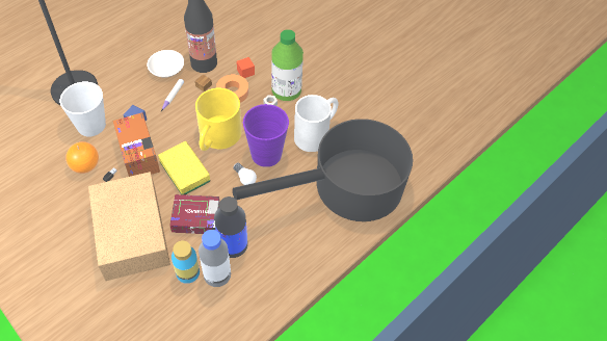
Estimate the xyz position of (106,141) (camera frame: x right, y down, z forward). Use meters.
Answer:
(-0.404, -0.058, 1.279)

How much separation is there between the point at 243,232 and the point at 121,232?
215mm

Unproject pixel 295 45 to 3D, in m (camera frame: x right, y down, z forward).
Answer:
(-0.015, -0.248, 1.258)

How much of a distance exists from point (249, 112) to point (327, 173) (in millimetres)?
193

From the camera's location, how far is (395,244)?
2222mm

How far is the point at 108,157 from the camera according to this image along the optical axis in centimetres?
125.7

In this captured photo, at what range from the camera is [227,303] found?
3.598 ft

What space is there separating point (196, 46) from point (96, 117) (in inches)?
10.29

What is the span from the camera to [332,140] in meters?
1.228

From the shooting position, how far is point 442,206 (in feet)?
7.599

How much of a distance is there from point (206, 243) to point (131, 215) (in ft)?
0.613

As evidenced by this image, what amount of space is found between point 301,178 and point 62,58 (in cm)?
56.5

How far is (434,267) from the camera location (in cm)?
218.0

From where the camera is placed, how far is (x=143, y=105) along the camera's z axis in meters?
1.337

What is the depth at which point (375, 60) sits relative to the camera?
143.1 cm

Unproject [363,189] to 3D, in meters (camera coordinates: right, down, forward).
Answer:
(0.113, 0.036, 1.232)

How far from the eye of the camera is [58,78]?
4.442 feet
